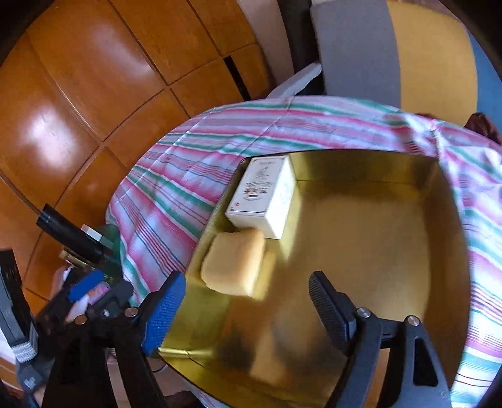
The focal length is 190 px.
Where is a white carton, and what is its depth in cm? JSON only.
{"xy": [264, 199], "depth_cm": 20.8}
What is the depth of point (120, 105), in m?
0.560
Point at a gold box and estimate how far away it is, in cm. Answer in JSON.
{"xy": [370, 238], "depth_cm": 18.2}
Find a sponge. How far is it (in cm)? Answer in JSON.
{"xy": [234, 267], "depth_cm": 19.1}
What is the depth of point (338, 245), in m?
0.196
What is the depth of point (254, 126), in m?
0.422
